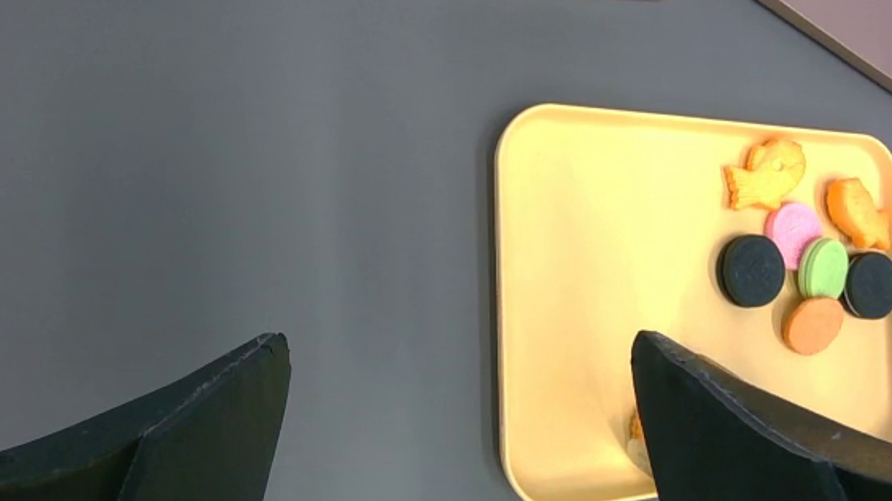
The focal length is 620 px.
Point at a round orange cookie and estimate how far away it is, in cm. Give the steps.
Position in the image: (813, 330)
Opposite edges: (791, 347), (837, 301)
Apparent size = √((837 - 791)² + (347 - 301)²) = 65 px
Physical size ≈ 4.2 cm
Depth = focal length · physical size / apparent size = 620 · 4.2 / 65 = 40.1 cm
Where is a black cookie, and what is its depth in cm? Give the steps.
Position in the image: (752, 267)
Opposite edges: (751, 236), (751, 306)
Apparent size = 306 - 236 = 70 px
Physical size ≈ 4.3 cm
Depth = focal length · physical size / apparent size = 620 · 4.3 / 70 = 38.1 cm
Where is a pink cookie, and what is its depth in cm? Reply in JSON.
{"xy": [794, 226], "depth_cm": 40.0}
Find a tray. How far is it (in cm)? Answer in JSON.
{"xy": [614, 218], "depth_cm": 36.2}
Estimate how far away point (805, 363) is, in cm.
40.8
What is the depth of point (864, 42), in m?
0.443
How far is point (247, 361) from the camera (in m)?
0.122
